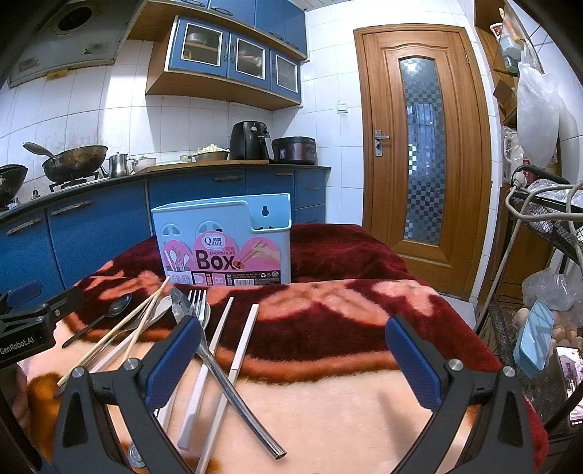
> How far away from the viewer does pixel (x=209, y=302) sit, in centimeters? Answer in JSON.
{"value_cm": 23.8}
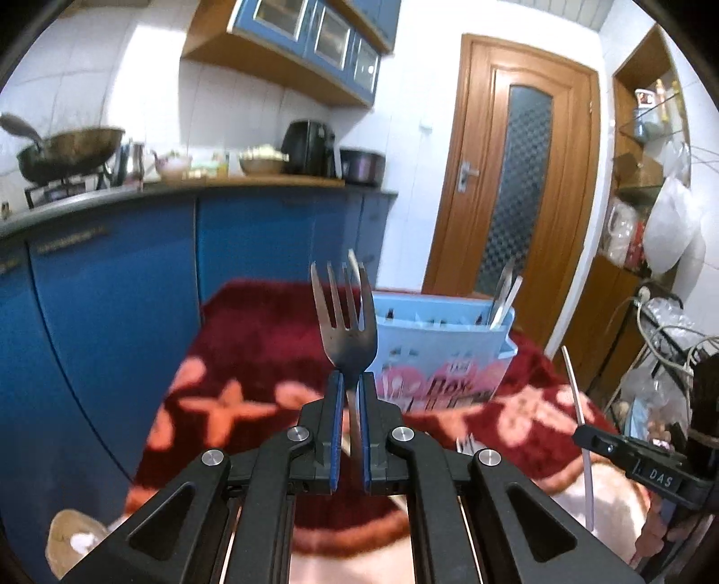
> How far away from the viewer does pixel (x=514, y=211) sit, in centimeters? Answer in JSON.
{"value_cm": 126.3}
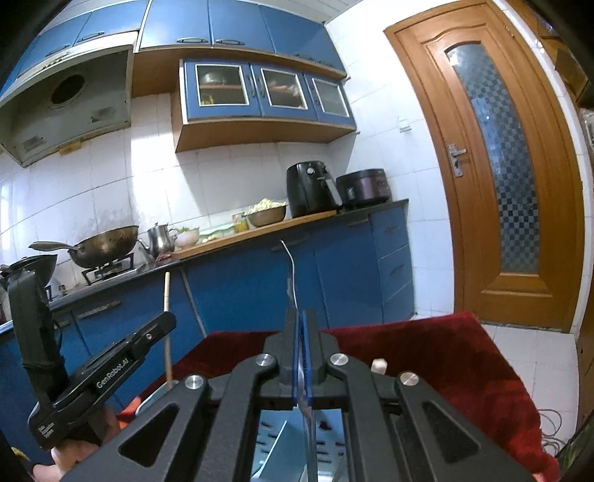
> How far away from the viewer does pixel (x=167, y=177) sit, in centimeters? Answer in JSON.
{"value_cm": 96.4}
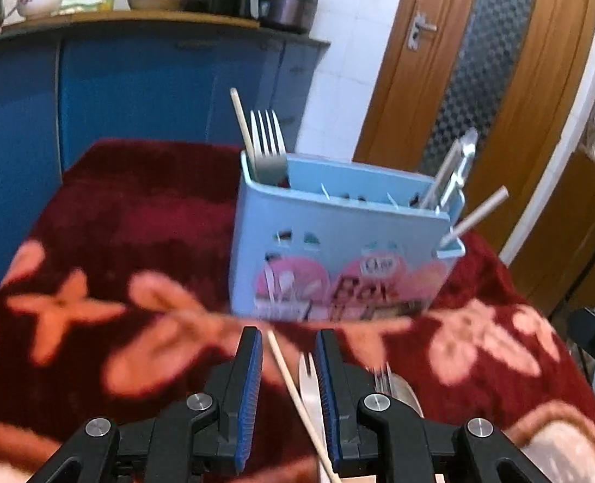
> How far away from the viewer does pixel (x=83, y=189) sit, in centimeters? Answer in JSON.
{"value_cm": 32.6}
